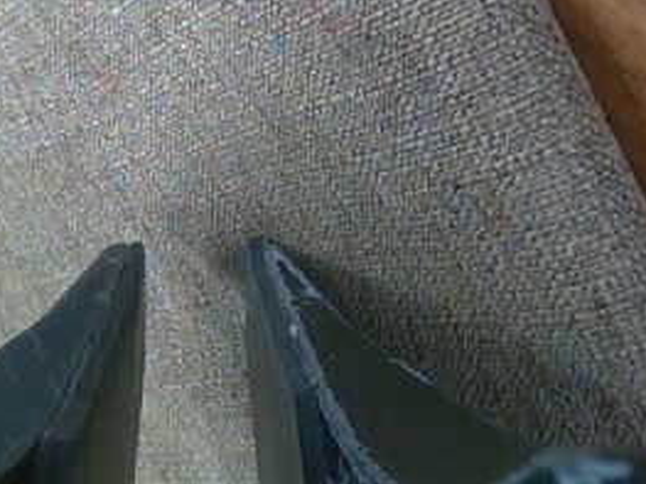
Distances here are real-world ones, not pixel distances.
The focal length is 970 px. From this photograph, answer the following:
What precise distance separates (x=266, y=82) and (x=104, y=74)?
3.2 cm

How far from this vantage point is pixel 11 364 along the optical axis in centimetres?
9.4

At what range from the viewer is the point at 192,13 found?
0.134 m

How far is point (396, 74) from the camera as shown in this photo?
0.397 ft

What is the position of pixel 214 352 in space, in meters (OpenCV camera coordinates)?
(-0.019, 0.018, 0.165)

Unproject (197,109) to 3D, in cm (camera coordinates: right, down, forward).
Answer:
(-1.9, -2.0, 14.2)

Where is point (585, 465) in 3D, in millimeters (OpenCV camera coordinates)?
(9, 8, 36)

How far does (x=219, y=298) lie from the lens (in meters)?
0.158

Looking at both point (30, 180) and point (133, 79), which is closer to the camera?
point (133, 79)

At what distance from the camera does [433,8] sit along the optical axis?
114 millimetres

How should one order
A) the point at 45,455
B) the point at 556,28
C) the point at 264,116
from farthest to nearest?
the point at 264,116, the point at 556,28, the point at 45,455

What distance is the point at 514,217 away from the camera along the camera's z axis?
0.122 metres

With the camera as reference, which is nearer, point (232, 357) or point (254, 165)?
point (254, 165)

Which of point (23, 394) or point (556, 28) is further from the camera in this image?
point (556, 28)

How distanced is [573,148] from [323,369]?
4.1cm

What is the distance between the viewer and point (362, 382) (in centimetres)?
9.3

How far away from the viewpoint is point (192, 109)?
142 millimetres

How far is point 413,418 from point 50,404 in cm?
3.1

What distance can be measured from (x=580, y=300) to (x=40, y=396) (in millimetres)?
67

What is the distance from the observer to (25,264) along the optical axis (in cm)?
18.4

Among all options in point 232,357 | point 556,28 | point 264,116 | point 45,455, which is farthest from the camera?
point 232,357

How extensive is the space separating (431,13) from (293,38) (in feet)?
0.067
